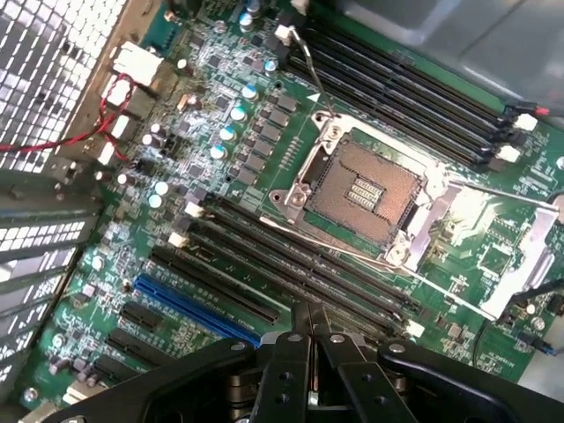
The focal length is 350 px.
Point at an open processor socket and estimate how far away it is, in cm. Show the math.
Position in the image: (365, 185)
Endpoints: (306, 161), (423, 223)
Size in the image = sqrt((423 - 306)^2 + (223 - 161)^2) = 132 px
True size ≈ 8.1 cm
Depth = focal length * true size / size in the image = 350 * 8.1 / 132 = 21.5 cm
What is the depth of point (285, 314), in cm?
22.1
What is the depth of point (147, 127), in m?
0.222
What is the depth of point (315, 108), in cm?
21.8
